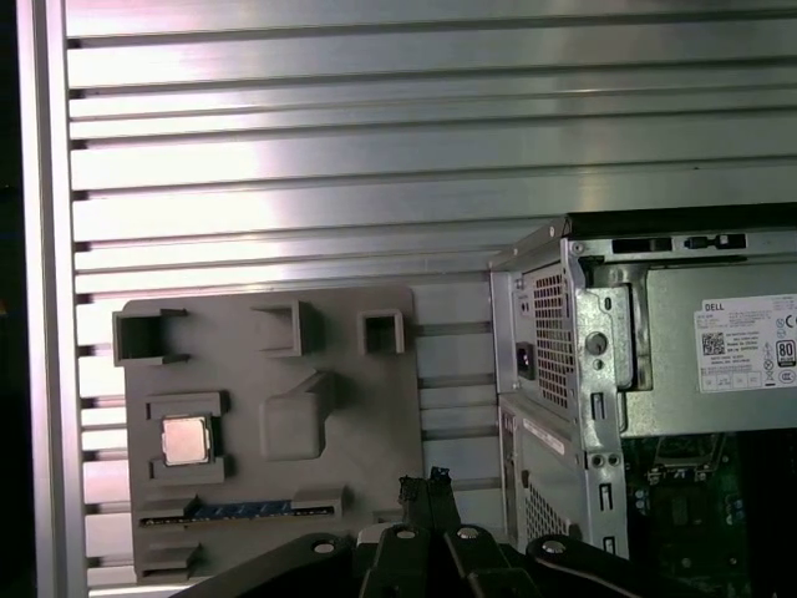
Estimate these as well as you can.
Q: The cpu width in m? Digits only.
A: 0.034
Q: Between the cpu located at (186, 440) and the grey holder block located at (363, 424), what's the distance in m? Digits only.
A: 0.128
